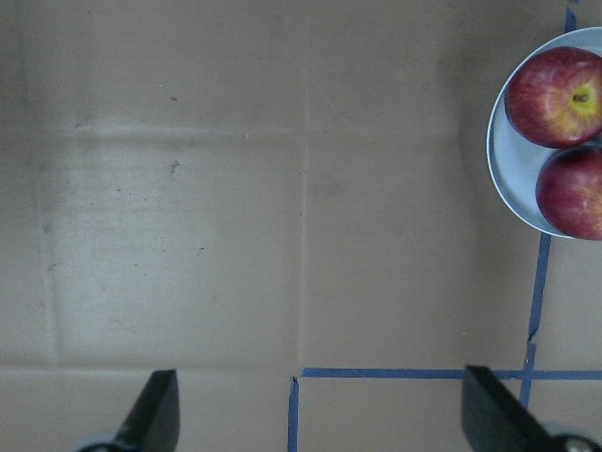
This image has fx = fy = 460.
1. how far do the fingers have to go forward to get to the plate at (516,160)
Estimated 267 mm.
2. Is the apple at (554,92) on the left or right of the gripper as seen in the photo?
Looks like right.
3. Which way is the plate at (516,160) from the fingertips, left or right, and how far?
My estimate is 198 mm to the right.
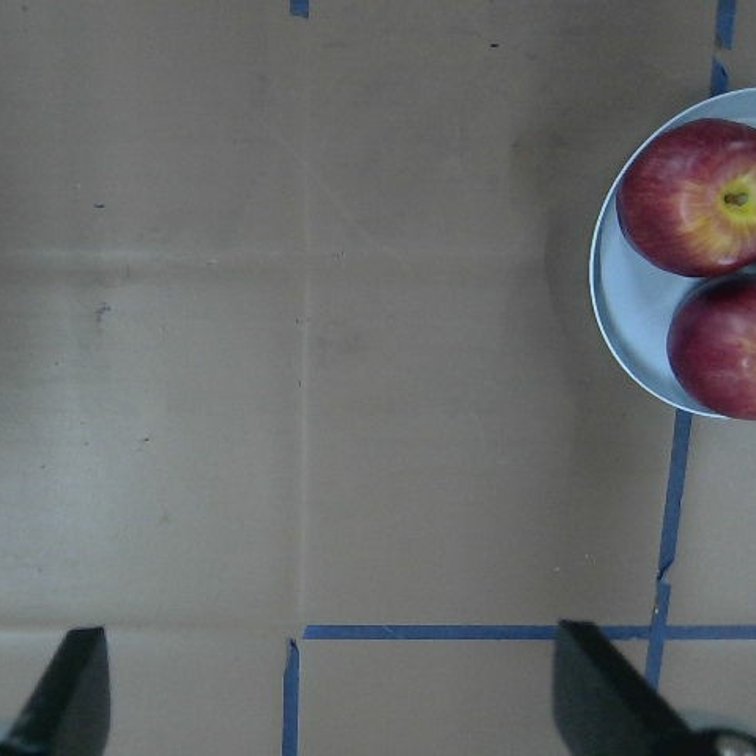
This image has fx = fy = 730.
4. how far do the fingers have to go forward to get to the plate at (635,295)
Estimated 269 mm.
5. Is the plate at (635,295) on the left or right of the gripper as seen in the photo?
Looks like right.
6. Which way is the apple at (695,197) from the fingertips, left or right, and how far?
My estimate is 192 mm to the right.
